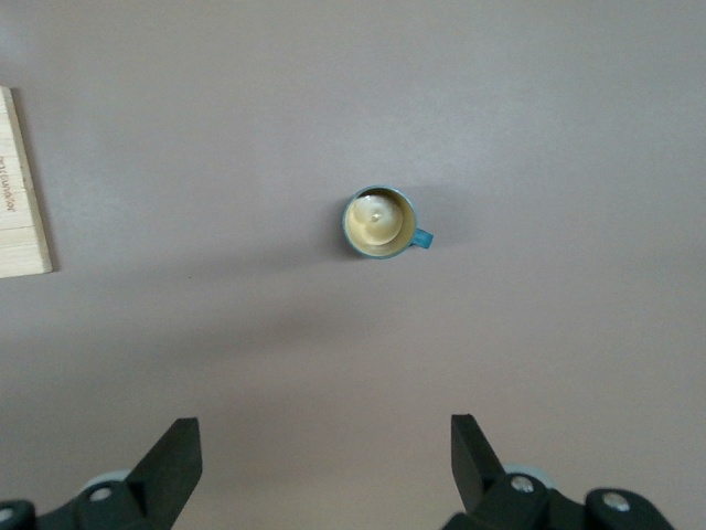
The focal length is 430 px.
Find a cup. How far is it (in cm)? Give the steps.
Position in the image: (381, 229)
Edge pixels: (343, 231), (415, 213)
Size in pixels = √((415 − 343)² + (231 − 213)²) = 74 px
Physical size ≈ 9.4 cm
Depth = focal length × physical size / size in pixels = 430 × 9.4 / 74 = 54.6 cm
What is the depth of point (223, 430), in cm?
61.8
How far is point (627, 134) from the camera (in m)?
0.54
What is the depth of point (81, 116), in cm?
54.2
